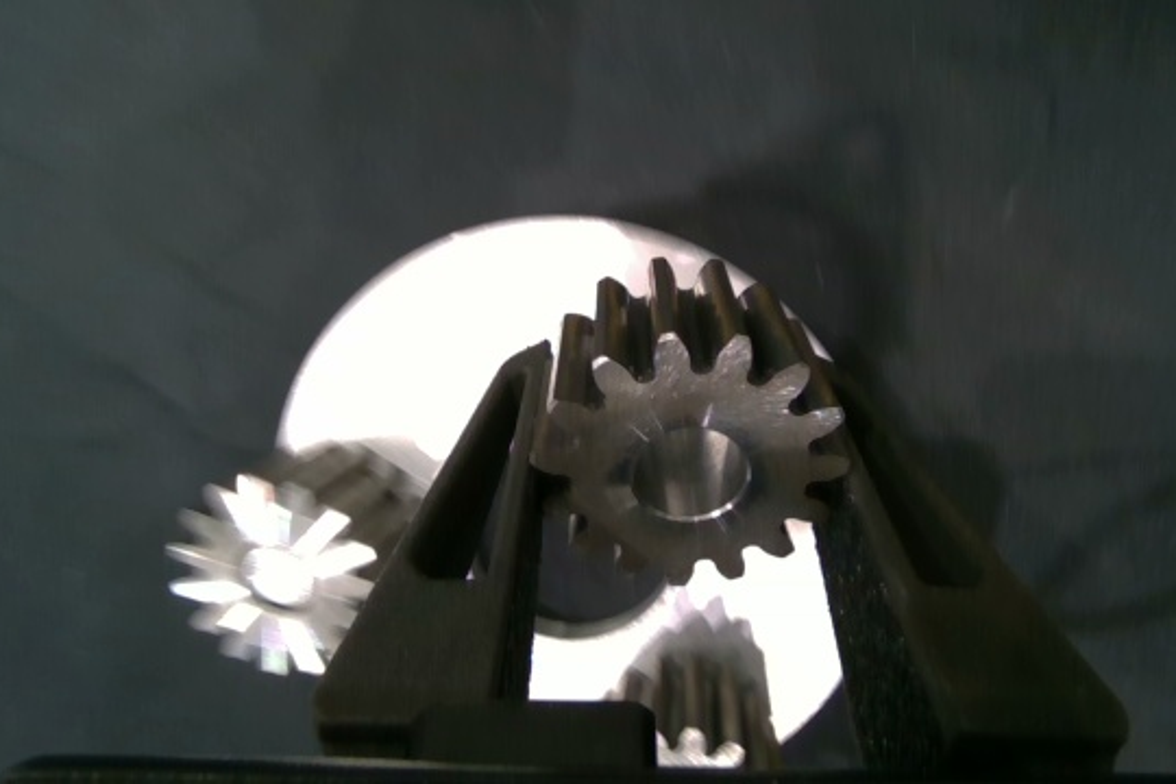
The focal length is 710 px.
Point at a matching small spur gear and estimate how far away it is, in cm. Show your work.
Location: (687, 438)
Edge pixels: (612, 280), (741, 547)
Apparent size = √((741 − 612)² + (547 − 280)²) = 297 px
True size ≈ 4.3 cm
Depth = focal length × true size ÷ apparent size = 710 × 4.3 ÷ 297 = 10.3 cm
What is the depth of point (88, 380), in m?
0.175
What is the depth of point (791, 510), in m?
0.096
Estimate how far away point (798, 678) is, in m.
0.164
